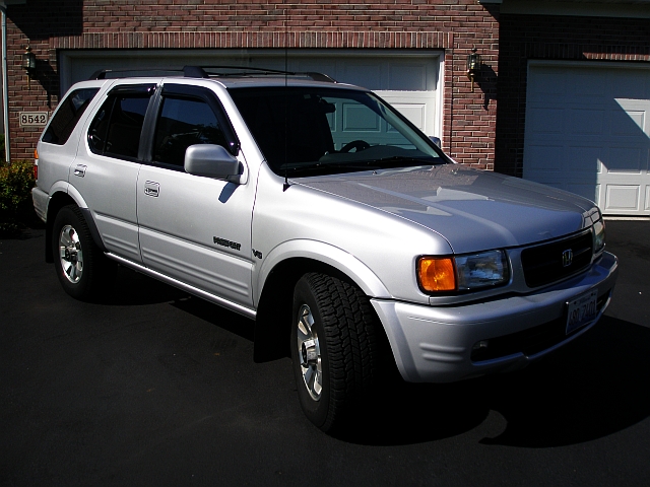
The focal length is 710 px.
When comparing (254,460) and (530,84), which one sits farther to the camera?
(530,84)

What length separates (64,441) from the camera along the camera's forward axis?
363cm

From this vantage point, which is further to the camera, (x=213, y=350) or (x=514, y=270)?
(x=213, y=350)

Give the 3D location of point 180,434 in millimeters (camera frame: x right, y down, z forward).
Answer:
(-761, 1006, 3711)

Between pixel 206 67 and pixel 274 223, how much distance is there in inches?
78.3

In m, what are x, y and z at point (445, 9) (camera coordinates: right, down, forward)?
(1.75, -3.40, 10.24)

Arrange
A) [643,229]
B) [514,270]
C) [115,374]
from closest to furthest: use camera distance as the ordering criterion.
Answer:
1. [514,270]
2. [115,374]
3. [643,229]

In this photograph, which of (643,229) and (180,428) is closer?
(180,428)

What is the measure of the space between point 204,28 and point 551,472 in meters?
8.65

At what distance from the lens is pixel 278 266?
392 centimetres

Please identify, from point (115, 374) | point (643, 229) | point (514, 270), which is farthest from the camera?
point (643, 229)

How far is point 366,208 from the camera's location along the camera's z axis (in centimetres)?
351

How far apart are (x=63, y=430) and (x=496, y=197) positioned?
2.65 meters

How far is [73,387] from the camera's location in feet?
14.2

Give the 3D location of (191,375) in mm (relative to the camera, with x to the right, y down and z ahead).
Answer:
(-856, 849, 4523)

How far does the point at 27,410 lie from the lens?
4004mm

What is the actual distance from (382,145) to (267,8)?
20.3 ft

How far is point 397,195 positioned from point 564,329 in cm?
109

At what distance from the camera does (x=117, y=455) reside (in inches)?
137

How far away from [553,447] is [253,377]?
187cm

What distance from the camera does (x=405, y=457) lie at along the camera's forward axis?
3.49 m

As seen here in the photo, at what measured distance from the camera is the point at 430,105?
10617 mm

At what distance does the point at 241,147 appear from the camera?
429cm
